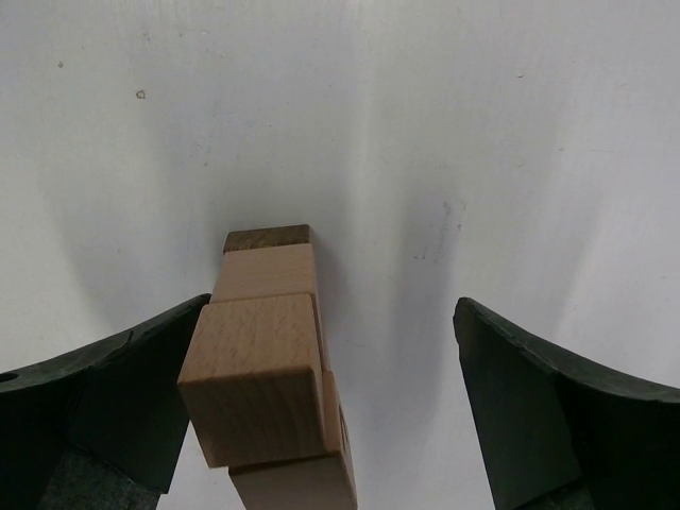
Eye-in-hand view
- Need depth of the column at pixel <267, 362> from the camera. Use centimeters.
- Around 9.2 centimeters
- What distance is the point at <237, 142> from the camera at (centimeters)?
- Around 13.8 centimeters
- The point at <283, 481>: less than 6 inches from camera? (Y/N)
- Y
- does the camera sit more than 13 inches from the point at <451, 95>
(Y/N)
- N
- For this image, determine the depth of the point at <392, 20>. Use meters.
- Around 0.125 meters
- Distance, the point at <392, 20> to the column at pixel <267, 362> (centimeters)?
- Around 10.4 centimeters
